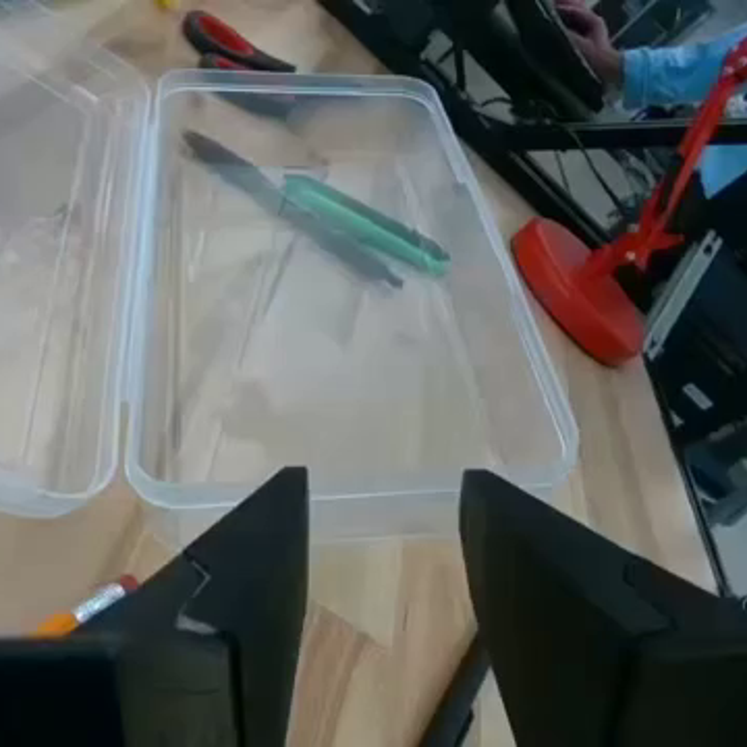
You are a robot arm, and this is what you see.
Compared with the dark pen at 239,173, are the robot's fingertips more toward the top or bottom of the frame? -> bottom
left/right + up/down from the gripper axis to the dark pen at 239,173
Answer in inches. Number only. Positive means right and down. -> (-2.2, -1.5)
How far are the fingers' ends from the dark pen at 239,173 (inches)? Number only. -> 10.8
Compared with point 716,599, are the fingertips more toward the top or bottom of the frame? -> top
